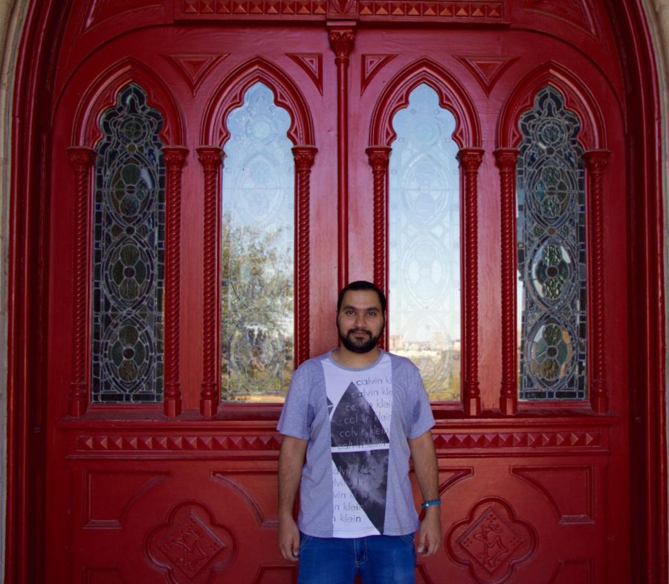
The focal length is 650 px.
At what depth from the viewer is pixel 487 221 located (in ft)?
10.5

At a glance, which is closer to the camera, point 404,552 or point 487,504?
point 404,552

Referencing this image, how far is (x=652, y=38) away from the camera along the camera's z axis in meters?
2.90

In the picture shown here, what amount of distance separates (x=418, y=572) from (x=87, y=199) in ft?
7.78

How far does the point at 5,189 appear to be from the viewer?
9.13ft

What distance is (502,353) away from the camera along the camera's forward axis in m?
3.16

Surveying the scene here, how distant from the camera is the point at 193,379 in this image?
312 centimetres

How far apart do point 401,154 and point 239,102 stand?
83 centimetres

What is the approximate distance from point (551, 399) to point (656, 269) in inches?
30.3

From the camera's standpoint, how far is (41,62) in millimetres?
2977

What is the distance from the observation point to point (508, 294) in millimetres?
3135

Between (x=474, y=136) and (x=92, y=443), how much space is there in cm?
234

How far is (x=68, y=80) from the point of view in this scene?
315cm

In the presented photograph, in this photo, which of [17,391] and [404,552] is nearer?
[404,552]

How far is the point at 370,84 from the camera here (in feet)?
10.5

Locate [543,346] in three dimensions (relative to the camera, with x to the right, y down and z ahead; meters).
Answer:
(1.01, 0.26, 3.17)

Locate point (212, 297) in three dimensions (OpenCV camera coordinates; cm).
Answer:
(-58, 3, 312)

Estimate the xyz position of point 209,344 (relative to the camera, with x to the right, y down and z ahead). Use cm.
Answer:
(-59, 25, 311)

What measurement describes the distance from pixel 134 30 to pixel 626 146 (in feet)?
8.04

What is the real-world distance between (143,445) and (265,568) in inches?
32.2

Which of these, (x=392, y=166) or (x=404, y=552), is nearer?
(x=404, y=552)
